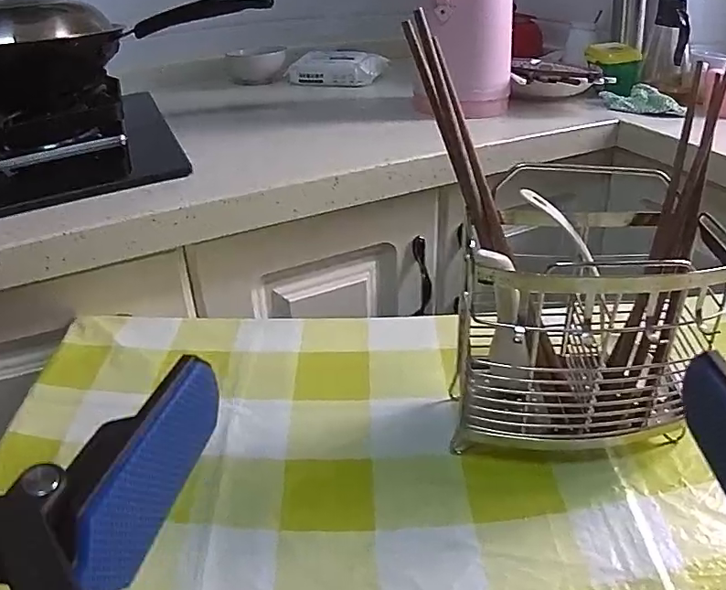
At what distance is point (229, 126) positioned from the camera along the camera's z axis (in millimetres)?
691

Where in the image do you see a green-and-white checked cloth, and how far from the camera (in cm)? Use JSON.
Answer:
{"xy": [417, 562], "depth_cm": 29.0}

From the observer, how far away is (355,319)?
49.1 cm

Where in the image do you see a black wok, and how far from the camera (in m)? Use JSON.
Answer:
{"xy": [24, 49], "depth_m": 0.500}

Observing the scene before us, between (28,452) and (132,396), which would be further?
(132,396)

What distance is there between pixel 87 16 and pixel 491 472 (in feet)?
2.198

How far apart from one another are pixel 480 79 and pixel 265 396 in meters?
0.483

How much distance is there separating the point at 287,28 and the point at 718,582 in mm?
1080

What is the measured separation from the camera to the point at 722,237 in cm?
28.2

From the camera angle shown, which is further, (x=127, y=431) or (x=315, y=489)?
(x=315, y=489)

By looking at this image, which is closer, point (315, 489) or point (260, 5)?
point (315, 489)

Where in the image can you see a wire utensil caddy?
[595,351]

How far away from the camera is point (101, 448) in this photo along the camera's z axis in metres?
0.081

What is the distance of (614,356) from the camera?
31.9 cm

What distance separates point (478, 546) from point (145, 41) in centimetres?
96.8

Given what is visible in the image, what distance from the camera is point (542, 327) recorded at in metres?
0.283

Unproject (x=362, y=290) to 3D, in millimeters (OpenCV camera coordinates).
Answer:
(-1, -5, 654)

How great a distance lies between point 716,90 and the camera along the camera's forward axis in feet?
0.964

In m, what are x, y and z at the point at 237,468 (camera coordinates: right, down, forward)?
(-0.084, 0.115, 0.353)

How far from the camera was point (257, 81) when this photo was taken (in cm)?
90.7
